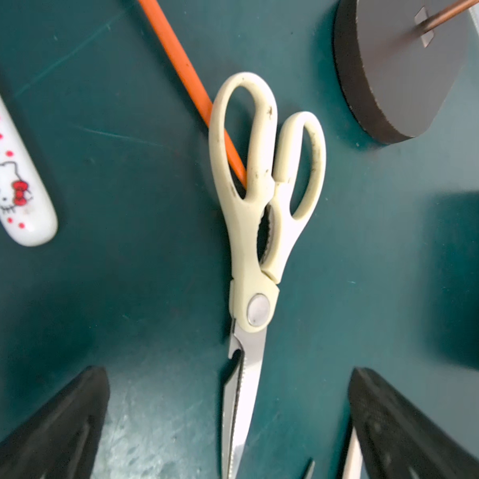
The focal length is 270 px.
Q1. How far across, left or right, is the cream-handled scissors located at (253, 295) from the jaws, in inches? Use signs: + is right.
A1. 0.5

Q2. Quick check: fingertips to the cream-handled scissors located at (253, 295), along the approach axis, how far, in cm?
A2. 4.3

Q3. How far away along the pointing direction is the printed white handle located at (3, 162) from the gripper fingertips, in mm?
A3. 23

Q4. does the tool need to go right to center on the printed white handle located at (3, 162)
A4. No

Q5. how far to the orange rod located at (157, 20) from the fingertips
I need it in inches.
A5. 5.7

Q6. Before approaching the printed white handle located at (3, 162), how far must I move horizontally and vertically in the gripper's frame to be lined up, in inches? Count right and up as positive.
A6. -2.8, 2.7

